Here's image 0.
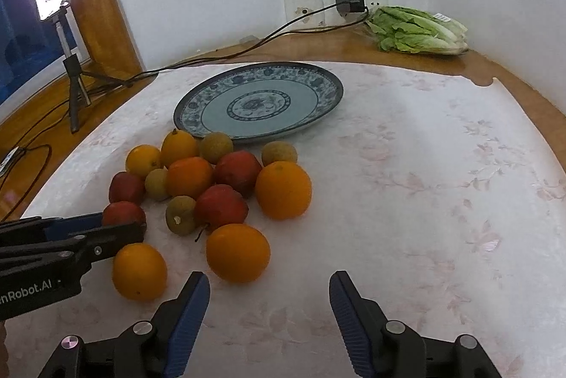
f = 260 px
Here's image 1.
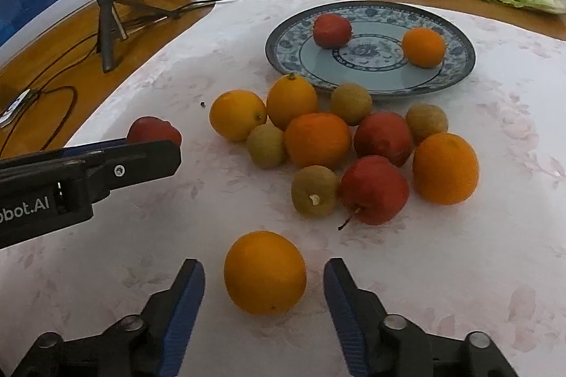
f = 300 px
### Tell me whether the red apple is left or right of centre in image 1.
Left.

